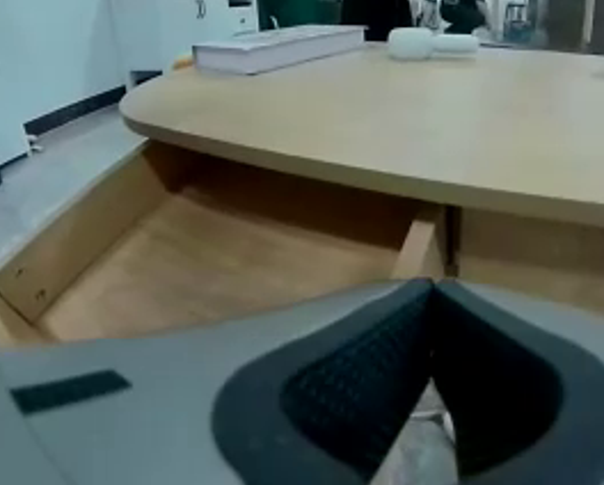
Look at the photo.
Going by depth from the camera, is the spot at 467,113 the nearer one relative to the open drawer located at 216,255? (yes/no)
Yes
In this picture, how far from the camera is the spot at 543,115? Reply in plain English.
The spot at 543,115 sits about 228 mm away.
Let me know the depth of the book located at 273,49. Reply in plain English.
I'd estimate 449 mm.
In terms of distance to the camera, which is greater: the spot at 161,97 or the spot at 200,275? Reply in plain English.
It's the spot at 161,97.
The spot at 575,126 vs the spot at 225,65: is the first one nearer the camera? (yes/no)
Yes
